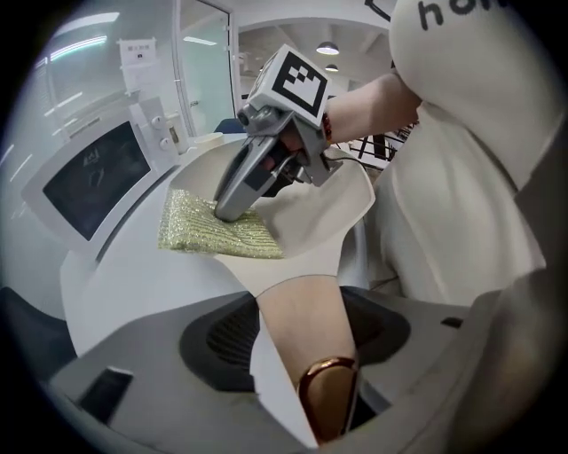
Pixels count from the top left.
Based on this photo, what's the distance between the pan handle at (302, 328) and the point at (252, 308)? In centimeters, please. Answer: ~4.0 cm
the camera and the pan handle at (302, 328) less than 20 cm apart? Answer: yep
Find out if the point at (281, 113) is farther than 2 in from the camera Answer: yep
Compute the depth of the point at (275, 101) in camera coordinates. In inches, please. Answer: ~3.4 in
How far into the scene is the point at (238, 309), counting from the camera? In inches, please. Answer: ~2.9 in
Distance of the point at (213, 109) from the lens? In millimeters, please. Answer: ~1244 mm
